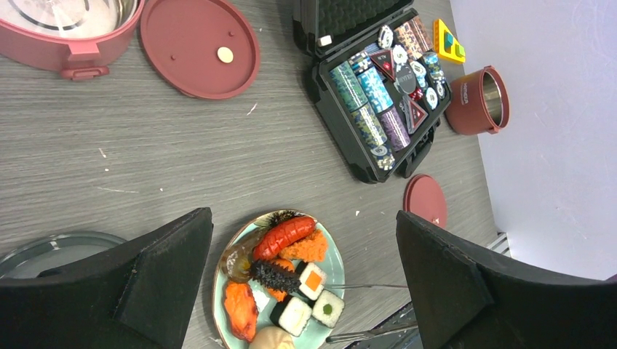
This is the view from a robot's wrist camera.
Calling sorted(objects, key=lambda o: o.y) on pixel coordinates with y pointing down, which is last, the sushi roll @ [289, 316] or the red inner lid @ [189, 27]? Answer: The sushi roll.
To keep a tool well away from the sushi roll, on which side of the red inner lid should it wait, right or left in the image? Answer: Left.
Reading the image from its top edge downward, does the red inner lid come before the sushi roll? Answer: Yes.
If this picture were rotated 180 degrees, would the red inner lid end up to the left or right of the sushi roll? Answer: Right.
